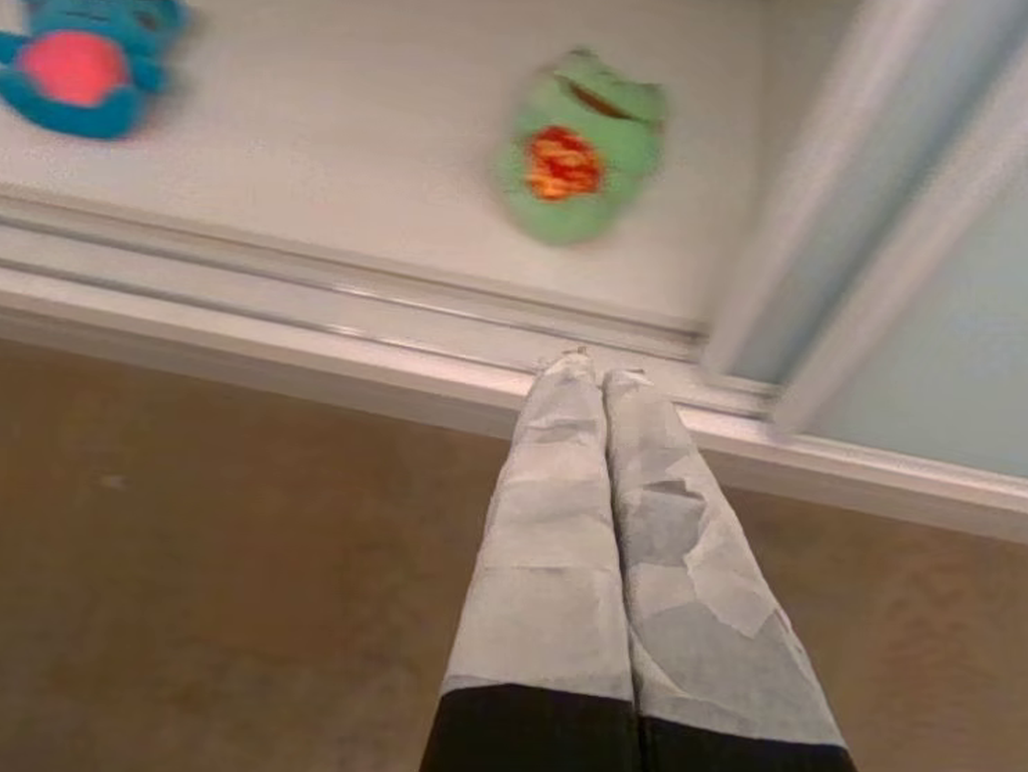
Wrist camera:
**Question:** If the robot was trying to centre the blue plush at pixel 87,2, did its aim overshoot to the right?
**Answer:** yes

**Question:** If the camera had to dodge the red belly at pixel 75,64, which way should it dodge, right or left?
**Answer:** right

**Question:** Is a small leftward camera yaw a good way to centre the red belly at pixel 75,64?
**Answer:** yes

